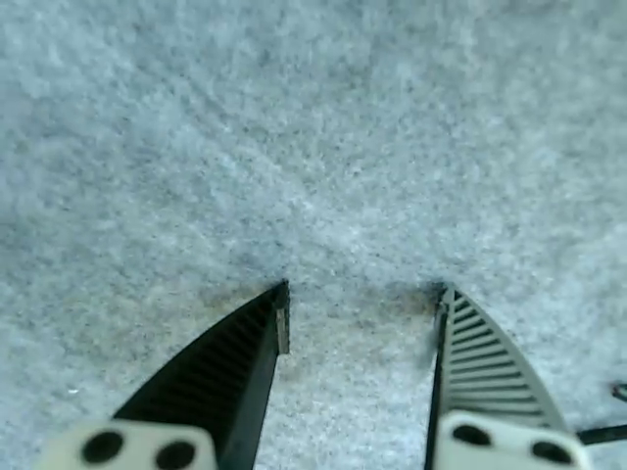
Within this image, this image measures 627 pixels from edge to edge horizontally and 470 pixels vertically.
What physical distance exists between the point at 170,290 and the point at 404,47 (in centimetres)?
10.7

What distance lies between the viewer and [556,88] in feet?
0.40

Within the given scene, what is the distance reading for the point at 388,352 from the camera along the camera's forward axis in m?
0.16

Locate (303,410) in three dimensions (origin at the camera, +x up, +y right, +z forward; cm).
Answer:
(-6.9, -0.4, 17.7)

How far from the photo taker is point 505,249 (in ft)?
0.47

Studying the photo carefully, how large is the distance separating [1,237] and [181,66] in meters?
0.08

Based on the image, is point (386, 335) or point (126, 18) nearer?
point (126, 18)

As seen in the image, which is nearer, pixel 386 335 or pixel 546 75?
pixel 546 75

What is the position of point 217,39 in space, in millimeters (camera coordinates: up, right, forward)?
(53, -26, 119)

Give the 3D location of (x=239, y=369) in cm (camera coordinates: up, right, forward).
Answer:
(-3.0, -1.7, 10.0)

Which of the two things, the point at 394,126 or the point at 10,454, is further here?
the point at 10,454

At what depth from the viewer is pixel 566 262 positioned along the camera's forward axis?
0.14m

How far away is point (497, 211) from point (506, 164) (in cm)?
1.5

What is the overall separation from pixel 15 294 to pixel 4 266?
0.037ft

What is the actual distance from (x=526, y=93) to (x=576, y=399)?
0.12 metres

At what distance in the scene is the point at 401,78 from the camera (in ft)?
0.40

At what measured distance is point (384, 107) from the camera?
12.5cm

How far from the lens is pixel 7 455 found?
0.19 m

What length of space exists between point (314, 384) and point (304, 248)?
0.06m

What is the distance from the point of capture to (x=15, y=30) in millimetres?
118

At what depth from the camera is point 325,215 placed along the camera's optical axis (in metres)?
0.14
